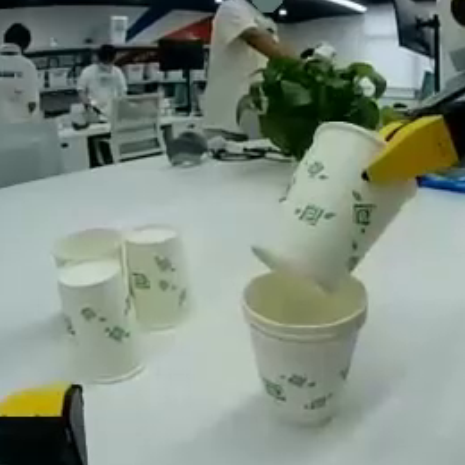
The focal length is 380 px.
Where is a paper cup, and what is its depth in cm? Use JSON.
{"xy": [304, 342], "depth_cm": 19.0}
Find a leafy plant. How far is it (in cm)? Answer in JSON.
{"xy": [301, 93], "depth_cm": 81.6}
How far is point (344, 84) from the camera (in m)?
0.832
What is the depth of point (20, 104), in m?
1.866
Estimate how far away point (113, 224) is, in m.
0.610
